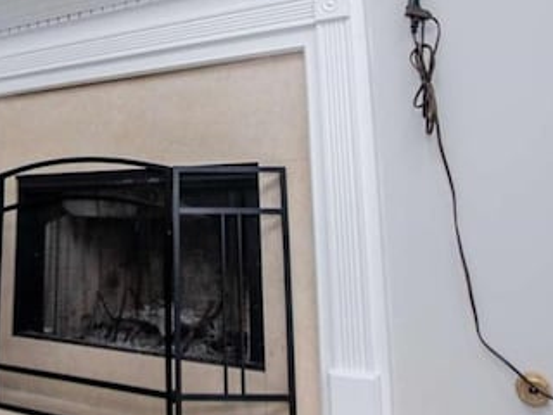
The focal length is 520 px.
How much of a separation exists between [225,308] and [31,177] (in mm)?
761

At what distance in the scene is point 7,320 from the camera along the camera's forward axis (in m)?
1.56

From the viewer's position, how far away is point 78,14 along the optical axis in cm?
154

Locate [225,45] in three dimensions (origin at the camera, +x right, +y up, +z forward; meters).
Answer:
(-0.14, 0.43, 1.36)

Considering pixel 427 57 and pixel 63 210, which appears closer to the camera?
pixel 427 57

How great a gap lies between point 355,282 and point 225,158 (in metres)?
0.46

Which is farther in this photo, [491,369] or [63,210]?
[63,210]

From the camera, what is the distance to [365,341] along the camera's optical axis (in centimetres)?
117

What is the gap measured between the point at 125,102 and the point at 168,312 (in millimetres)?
651

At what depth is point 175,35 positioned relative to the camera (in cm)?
140

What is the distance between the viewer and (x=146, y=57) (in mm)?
1449

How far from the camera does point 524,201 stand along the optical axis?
3.78 ft

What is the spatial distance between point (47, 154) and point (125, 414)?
0.83 metres

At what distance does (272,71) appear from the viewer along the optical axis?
1.33 metres

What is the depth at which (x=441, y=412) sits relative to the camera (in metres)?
1.17

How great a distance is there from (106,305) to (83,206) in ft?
1.00

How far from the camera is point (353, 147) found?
1.22 meters

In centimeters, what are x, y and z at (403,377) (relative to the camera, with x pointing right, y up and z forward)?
(27, -38, 120)

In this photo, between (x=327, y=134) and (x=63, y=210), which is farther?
(x=63, y=210)

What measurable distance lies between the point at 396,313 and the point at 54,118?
1.17 metres

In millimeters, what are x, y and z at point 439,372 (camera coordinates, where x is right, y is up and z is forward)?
(341, -355, 1179)
